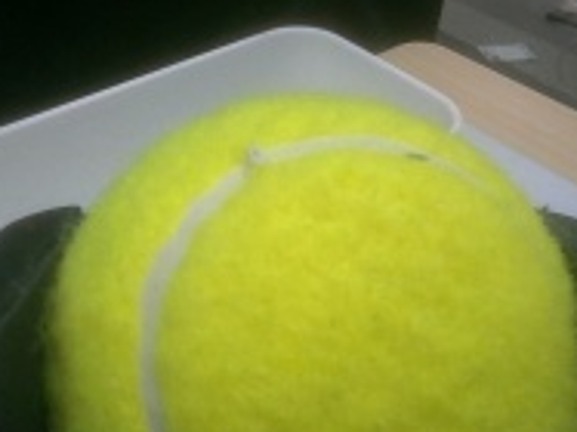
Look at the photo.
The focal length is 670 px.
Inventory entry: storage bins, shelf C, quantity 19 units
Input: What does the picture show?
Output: A fuzzy yellow tennis ball with a pale curved seam is seen up close, with a white tray or bin behind it.
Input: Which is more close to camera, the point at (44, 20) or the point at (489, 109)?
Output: In the depth comparison of the point at (44, 20) and the point at (489, 109), the closer one is the point at (489, 109).
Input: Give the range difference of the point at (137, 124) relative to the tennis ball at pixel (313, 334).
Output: The range offset of the point at (137, 124) beyond the tennis ball at pixel (313, 334) is 20.1 centimeters.
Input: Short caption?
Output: Close-up of a tennis ball
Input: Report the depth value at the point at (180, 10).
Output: The image puts the point at (180, 10) at a depth of 130.1 centimeters.
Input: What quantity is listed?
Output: 19 units
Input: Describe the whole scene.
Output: A bright yellow tennis ball fills most of the view, with dark gripper fingers at the left and right edges. Behind it is a white container with rounded corners. A light wood-coloured surface shows at the upper right, and the background at the upper left is very dark.
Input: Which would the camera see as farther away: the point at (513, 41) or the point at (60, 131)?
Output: Comparing the point at (60, 131) and the point at (513, 41), the more distant object is the point at (513, 41).
